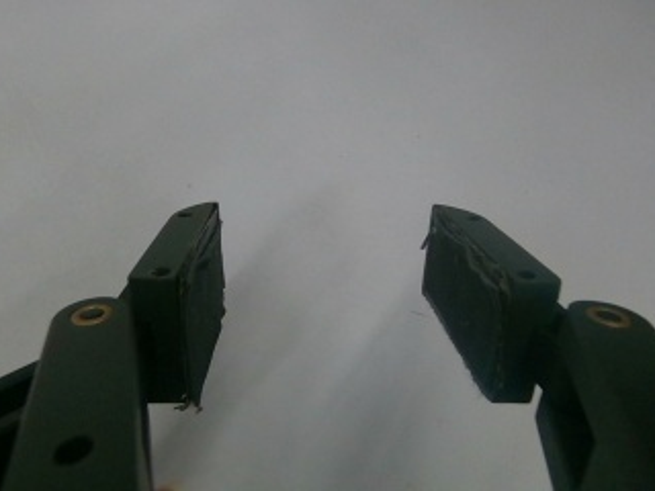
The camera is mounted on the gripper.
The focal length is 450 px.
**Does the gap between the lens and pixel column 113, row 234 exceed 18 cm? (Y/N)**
N.

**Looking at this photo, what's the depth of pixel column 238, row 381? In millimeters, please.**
Roughly 125 mm from the viewpoint.

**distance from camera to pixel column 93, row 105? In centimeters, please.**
Approximately 14.2 cm.

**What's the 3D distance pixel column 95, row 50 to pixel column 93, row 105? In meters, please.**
Roughly 0.023 m.

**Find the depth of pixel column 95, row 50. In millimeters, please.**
Roughly 148 mm.

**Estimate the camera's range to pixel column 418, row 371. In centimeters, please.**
Estimated at 13.9 cm.

